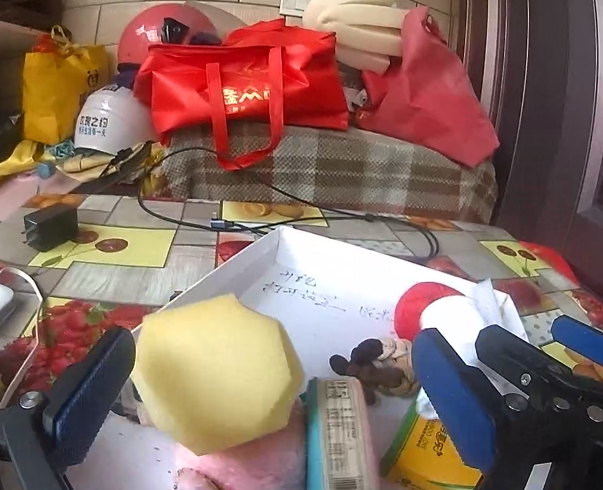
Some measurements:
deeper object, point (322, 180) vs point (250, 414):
Point (322, 180)
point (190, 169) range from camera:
60.0 centimetres
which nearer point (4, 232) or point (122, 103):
Point (4, 232)
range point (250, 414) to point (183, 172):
56.8 centimetres
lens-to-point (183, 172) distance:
59.8 centimetres
